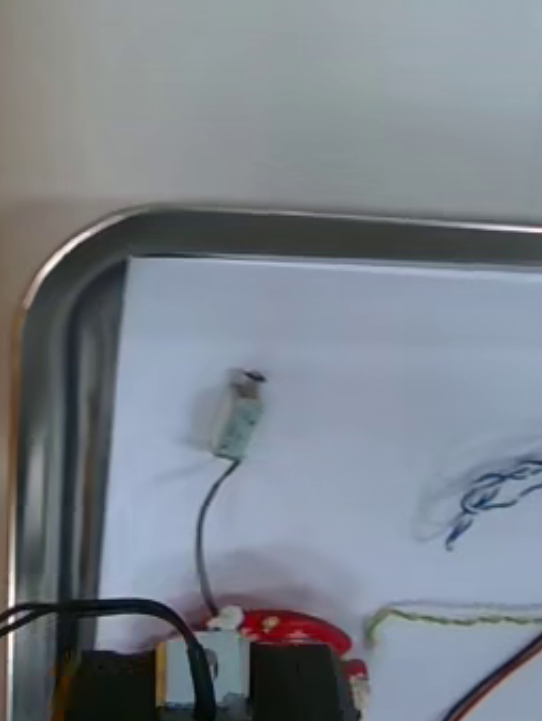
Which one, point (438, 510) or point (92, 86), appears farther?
point (438, 510)

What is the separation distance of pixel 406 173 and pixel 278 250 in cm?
5.9

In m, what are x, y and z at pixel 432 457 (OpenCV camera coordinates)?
(0.054, 0.032, 0.294)

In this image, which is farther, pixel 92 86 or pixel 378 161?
pixel 378 161

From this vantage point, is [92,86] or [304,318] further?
[304,318]

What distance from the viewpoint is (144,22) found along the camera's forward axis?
0.22 meters

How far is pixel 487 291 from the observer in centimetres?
27.5

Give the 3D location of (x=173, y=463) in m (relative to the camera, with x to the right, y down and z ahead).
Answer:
(-0.031, 0.032, 0.269)

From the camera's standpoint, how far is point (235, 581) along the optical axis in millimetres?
293

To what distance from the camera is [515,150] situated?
0.854 ft

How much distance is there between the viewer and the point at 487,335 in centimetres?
28.1

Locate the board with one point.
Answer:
(293, 630)

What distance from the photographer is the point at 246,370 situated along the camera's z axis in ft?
0.86

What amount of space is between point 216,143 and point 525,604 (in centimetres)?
21.3

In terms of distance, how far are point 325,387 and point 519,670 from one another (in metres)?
0.16

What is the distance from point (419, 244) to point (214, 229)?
2.24 inches

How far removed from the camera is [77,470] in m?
0.25

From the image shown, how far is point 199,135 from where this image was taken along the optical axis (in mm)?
233
